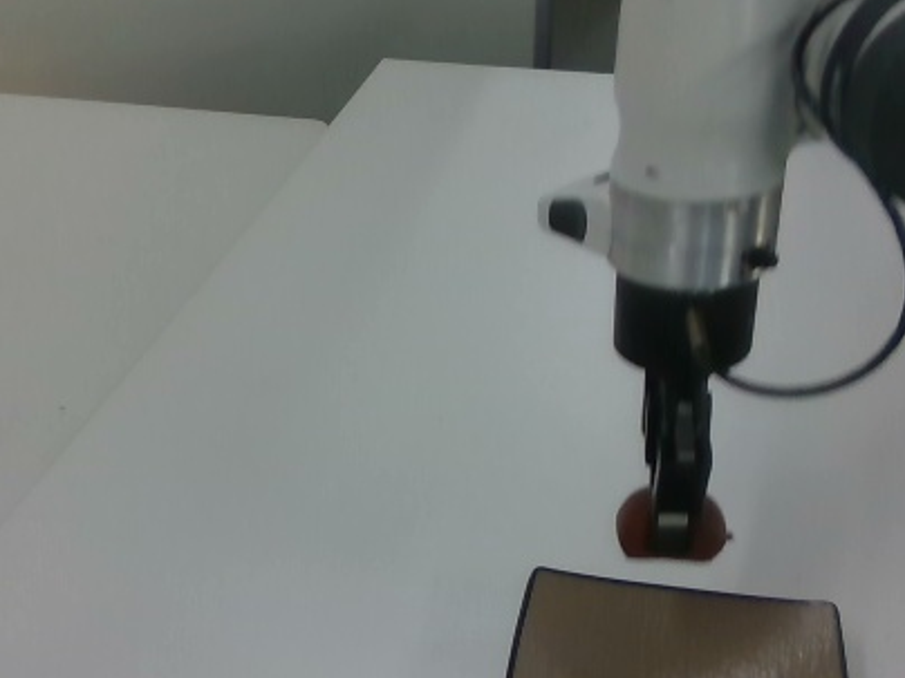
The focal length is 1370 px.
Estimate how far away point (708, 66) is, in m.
0.645
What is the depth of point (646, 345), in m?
0.737
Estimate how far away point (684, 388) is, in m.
0.738
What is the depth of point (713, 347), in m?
0.727
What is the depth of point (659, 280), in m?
0.707
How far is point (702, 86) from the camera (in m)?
0.650
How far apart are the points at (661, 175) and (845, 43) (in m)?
0.102
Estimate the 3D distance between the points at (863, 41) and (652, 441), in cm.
24.4
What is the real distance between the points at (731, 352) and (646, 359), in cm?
4.4
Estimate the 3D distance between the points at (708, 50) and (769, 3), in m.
0.034
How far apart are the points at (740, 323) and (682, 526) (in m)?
0.132
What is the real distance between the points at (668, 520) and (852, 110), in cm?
26.2
